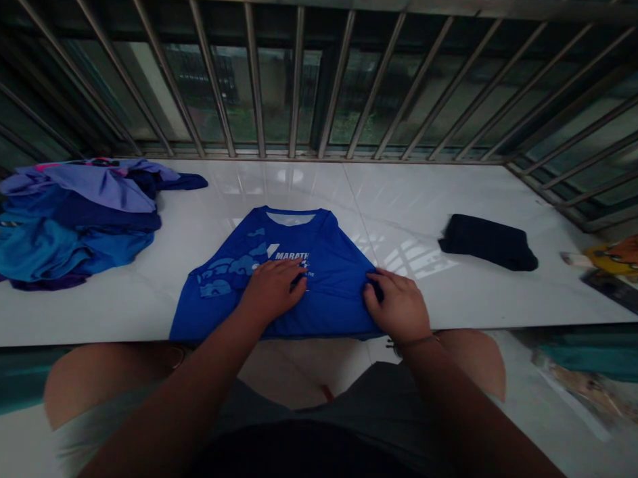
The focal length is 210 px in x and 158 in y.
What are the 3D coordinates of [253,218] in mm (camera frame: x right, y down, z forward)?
(-171, -69, 524)

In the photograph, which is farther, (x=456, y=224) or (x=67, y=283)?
(x=456, y=224)

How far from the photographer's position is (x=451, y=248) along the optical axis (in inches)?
21.29

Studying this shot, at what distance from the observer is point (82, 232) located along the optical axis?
14.99 inches

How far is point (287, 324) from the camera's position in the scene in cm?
39.2

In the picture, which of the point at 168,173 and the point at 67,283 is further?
the point at 168,173

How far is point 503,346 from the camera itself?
1.165 metres

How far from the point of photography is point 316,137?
0.726 meters

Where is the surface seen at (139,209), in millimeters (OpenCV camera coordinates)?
(-382, -83, 400)

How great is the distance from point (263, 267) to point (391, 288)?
0.250 m

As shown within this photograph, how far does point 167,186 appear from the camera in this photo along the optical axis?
0.544m

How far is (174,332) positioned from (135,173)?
50.0 centimetres

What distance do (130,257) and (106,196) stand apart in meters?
0.166

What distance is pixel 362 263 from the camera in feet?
1.616

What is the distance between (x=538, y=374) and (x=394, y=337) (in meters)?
1.267

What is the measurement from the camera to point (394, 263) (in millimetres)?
1322

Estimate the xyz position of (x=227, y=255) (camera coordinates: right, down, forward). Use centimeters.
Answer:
(-20.6, 4.8, 45.1)

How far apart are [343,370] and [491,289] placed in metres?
0.714

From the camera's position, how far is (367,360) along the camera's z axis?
93.6cm

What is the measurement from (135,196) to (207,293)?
318 mm
